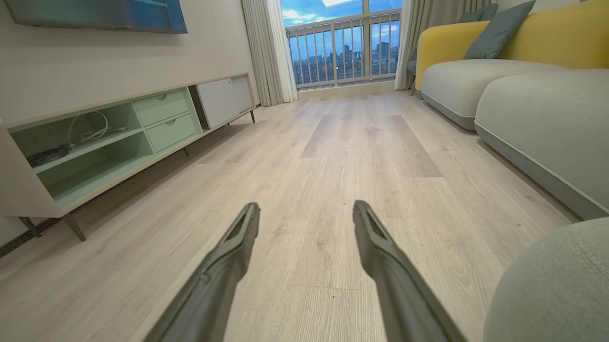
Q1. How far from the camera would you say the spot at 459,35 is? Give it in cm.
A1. 222 centimeters

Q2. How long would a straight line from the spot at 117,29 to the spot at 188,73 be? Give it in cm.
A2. 67 centimeters

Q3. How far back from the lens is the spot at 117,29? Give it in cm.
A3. 145 centimeters

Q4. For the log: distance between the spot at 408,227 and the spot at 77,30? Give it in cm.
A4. 193 centimeters

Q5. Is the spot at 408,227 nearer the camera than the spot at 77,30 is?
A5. yes

